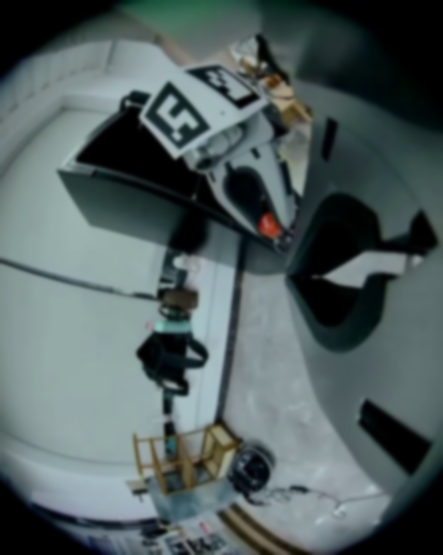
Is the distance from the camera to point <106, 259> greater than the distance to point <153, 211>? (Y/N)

Y

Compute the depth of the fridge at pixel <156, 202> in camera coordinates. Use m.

0.303 m

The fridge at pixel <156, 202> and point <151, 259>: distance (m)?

0.687 m

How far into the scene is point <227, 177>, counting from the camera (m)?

0.136 m

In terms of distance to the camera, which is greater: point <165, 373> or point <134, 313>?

point <134, 313>

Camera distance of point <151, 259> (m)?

0.897 m

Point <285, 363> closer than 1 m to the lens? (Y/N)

Y

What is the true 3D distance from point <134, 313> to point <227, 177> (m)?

1.025 m

